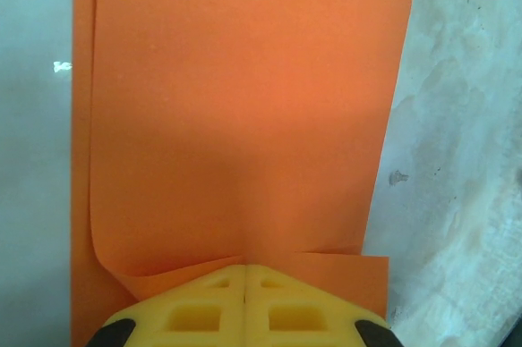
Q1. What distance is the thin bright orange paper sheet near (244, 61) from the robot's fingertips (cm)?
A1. 5.7

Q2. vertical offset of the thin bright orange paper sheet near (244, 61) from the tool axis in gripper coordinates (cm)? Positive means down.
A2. -5.6

